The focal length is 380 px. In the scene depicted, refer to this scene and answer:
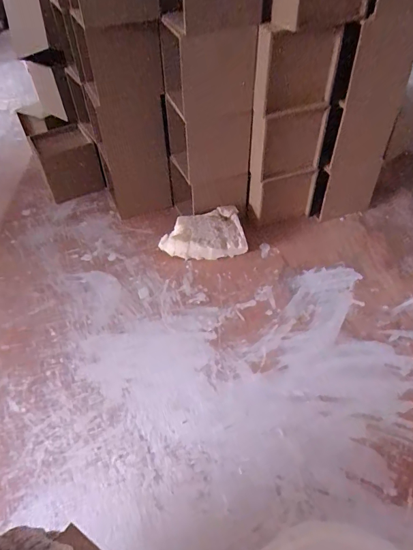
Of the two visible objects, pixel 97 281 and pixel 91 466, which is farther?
pixel 97 281

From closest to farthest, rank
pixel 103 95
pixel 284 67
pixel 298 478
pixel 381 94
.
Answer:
pixel 298 478
pixel 284 67
pixel 381 94
pixel 103 95

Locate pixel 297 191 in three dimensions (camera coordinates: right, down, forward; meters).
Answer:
(0.160, -0.147, 0.673)

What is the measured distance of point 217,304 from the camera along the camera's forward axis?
1.972ft

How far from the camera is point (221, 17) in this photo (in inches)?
19.42

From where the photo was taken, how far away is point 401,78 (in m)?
0.580

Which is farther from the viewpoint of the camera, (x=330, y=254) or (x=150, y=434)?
(x=330, y=254)

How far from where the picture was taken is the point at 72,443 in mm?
454

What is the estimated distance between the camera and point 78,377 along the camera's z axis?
51.7 cm

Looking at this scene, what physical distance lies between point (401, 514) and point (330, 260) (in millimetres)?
383

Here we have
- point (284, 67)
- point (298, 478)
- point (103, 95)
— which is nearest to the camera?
point (298, 478)

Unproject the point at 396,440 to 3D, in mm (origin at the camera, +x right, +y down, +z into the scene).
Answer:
(221, 193, 443)

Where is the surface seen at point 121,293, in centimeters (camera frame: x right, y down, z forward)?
(-13.8, 3.0, 62.2)

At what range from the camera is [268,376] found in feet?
1.658

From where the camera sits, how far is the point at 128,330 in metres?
0.569

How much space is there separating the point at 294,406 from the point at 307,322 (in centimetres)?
13.7

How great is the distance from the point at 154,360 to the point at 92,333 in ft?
0.362

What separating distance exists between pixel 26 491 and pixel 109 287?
30.8 centimetres

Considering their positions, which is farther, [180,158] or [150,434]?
[180,158]

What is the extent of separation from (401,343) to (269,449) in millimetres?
244

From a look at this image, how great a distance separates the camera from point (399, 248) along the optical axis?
26.33 inches

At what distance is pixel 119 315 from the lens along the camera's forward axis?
588mm

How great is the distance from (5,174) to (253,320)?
71.1cm
